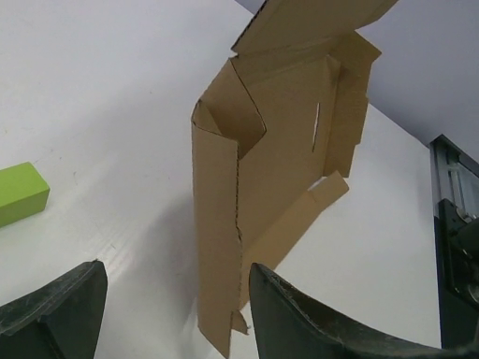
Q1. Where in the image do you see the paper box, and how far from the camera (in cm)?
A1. (258,168), 28.0 centimeters

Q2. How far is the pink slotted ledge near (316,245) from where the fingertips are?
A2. Not found

